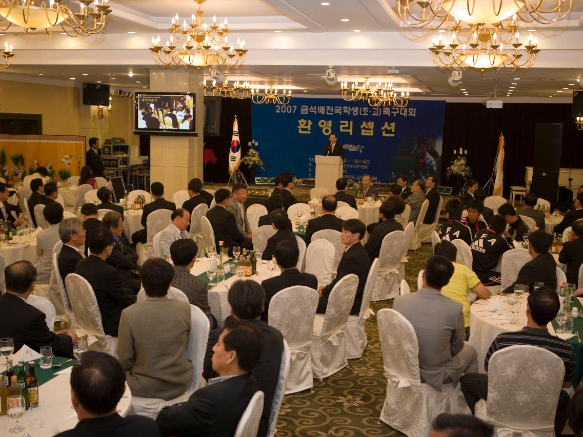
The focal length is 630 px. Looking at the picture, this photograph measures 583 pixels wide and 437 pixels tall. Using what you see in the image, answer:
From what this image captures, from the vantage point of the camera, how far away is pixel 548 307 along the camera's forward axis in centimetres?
366

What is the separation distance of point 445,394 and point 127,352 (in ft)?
7.15

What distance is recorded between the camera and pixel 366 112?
70.3ft

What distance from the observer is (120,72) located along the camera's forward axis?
13620 millimetres

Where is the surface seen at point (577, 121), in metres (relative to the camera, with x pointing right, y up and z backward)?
(7.16, 2.43, -15.56)

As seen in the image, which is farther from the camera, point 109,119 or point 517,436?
point 109,119

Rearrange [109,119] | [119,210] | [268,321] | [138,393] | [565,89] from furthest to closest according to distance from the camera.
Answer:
1. [109,119]
2. [565,89]
3. [119,210]
4. [268,321]
5. [138,393]

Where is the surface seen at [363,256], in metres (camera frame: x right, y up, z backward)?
(0.66, -0.35, -5.71)

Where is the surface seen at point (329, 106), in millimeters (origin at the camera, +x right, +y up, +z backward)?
(1310, 3874, -21587)

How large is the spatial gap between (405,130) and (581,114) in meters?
7.34

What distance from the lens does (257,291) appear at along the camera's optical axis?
11.5 ft

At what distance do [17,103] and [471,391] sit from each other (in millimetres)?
15263

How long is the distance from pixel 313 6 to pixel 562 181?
39.2 ft

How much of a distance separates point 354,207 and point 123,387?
824 centimetres

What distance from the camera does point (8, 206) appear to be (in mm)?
8921

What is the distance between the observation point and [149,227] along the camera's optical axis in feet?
27.6

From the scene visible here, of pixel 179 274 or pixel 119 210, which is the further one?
pixel 119 210

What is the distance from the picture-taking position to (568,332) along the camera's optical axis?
4.44 metres

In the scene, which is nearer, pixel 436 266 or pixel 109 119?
pixel 436 266

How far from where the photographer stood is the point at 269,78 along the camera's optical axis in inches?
607

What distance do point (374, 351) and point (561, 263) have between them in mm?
2476

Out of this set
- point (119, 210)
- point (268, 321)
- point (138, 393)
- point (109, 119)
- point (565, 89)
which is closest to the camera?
point (138, 393)

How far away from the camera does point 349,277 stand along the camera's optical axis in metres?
5.07
